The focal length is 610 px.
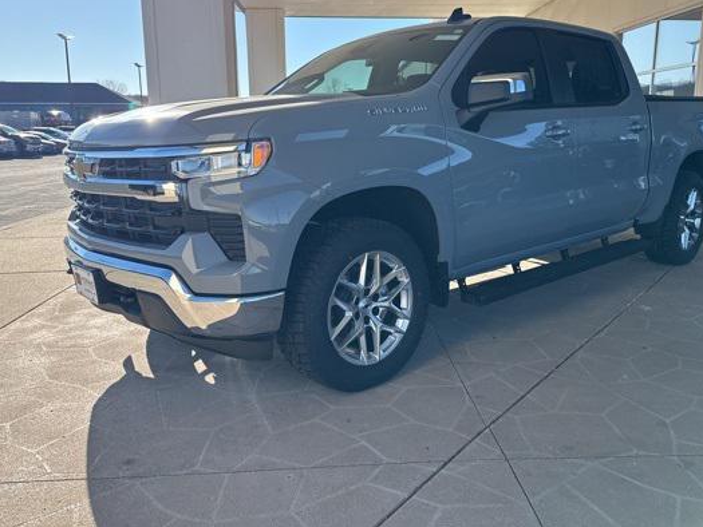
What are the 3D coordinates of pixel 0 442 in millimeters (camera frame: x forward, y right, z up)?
(2990, -1694, -863)

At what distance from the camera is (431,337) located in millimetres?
4231

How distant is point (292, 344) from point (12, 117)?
7739cm

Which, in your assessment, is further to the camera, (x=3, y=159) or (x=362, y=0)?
(x=3, y=159)

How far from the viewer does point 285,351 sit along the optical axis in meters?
3.16

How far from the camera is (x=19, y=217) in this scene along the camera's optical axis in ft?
33.8

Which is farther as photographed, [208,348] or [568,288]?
[568,288]

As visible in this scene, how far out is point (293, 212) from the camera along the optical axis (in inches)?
111

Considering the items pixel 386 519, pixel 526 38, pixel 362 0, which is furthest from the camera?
pixel 362 0

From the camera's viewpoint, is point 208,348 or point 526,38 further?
point 526,38

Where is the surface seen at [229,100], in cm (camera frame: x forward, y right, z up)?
(339, -68, 91)

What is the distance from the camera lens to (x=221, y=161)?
2739mm

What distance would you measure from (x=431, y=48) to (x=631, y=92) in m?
2.04

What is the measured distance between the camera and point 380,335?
3.46m

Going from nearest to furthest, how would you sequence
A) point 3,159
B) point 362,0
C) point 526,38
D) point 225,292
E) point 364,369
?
point 225,292
point 364,369
point 526,38
point 362,0
point 3,159

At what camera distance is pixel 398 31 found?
13.9 ft

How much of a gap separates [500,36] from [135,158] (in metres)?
2.40

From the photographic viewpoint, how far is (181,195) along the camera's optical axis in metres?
2.80

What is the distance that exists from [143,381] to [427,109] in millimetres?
2283

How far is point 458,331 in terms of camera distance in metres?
4.36

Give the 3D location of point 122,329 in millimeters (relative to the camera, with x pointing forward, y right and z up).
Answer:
(4512, -1682, -487)

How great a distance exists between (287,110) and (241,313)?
985 millimetres

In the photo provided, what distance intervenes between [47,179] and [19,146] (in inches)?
750
